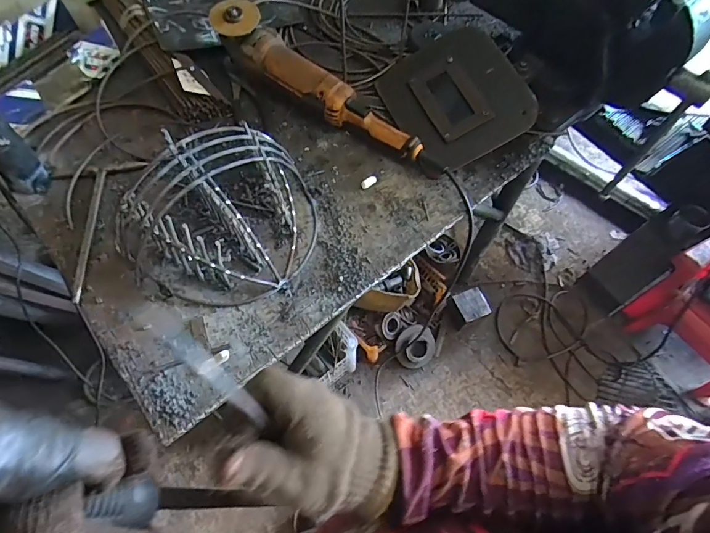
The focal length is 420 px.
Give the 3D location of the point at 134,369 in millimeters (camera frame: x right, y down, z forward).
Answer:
(-246, 114, 463)

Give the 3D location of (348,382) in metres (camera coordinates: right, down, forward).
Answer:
(-0.021, 0.369, 1.325)

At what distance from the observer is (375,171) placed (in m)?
0.615

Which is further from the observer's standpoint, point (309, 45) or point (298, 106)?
point (309, 45)

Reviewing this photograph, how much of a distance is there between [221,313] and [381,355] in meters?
0.887

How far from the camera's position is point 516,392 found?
1331 millimetres

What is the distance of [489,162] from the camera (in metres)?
0.621

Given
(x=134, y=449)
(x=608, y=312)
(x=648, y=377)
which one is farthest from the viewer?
(x=608, y=312)

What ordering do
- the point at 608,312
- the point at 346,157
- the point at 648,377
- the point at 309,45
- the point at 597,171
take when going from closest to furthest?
1. the point at 346,157
2. the point at 309,45
3. the point at 648,377
4. the point at 608,312
5. the point at 597,171

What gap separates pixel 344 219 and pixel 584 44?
1.327 feet

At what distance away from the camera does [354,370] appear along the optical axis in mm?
1330

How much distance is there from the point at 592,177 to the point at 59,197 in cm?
172.2

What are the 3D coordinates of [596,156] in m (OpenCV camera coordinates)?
(0.991, -0.452, 1.707)

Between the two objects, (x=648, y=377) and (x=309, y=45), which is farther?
(x=648, y=377)

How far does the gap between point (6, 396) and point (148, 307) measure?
1.156 m

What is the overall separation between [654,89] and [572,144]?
124.9 cm

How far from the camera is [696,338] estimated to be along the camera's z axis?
127.1 cm

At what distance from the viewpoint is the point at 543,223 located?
5.257ft

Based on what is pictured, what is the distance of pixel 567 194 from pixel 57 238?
1.673m

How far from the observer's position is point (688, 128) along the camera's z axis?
3.988 feet

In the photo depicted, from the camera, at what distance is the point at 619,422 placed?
31.1 centimetres

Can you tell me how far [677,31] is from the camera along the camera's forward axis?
488mm

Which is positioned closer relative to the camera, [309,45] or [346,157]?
[346,157]
